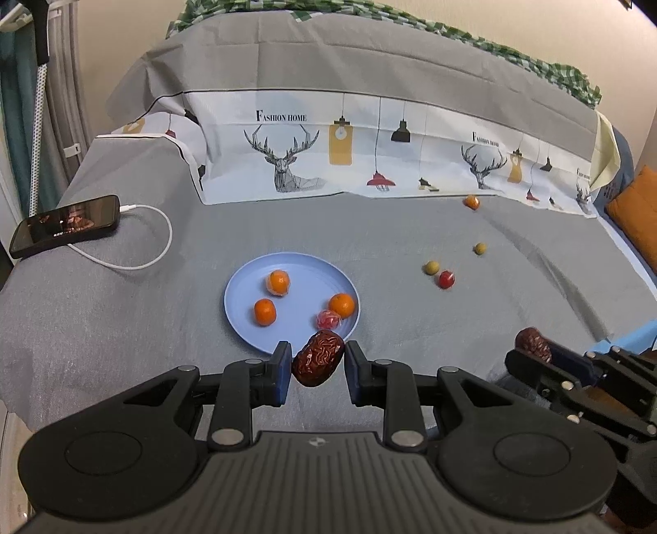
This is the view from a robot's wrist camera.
Who's farther from the camera here, the point at x=120, y=343 or the point at x=308, y=245? point at x=308, y=245
Of the point at x=90, y=385 and the point at x=547, y=321, which sits deeper in the scene? point at x=547, y=321
Measured from the camera, is the point at x=237, y=54 farther than the point at x=450, y=347? Yep
